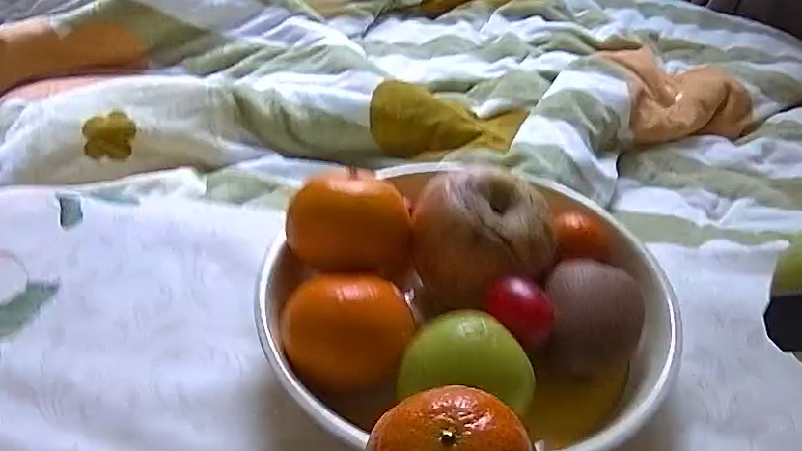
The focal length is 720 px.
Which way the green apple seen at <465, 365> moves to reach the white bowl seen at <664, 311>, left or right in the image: right.
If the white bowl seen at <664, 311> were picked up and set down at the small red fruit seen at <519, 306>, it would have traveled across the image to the left.
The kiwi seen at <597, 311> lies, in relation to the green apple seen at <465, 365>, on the right side of it in the image.
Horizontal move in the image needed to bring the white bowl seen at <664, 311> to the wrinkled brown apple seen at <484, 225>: left.
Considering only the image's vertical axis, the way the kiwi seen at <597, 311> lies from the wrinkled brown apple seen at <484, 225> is down.
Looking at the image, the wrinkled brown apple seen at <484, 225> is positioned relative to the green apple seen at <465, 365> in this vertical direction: up.
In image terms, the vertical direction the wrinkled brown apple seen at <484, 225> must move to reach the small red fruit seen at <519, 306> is down.
